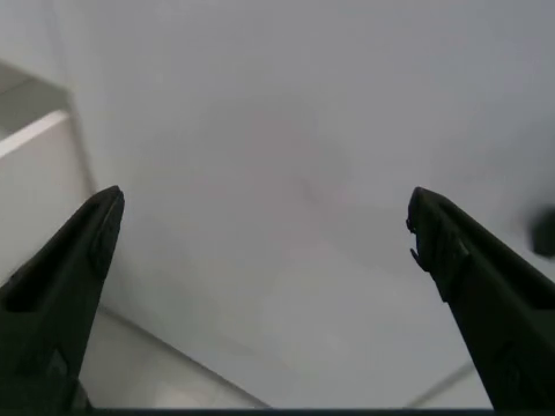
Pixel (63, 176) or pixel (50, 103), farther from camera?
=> Pixel (50, 103).
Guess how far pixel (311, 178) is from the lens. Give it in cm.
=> Approximately 25.4 cm.
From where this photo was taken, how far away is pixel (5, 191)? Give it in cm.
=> Approximately 31.8 cm.
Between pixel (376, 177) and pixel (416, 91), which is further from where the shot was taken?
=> Pixel (376, 177).
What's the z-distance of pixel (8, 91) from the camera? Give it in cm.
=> Approximately 55.1 cm.
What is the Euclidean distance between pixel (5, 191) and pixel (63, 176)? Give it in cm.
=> Approximately 6.2 cm.
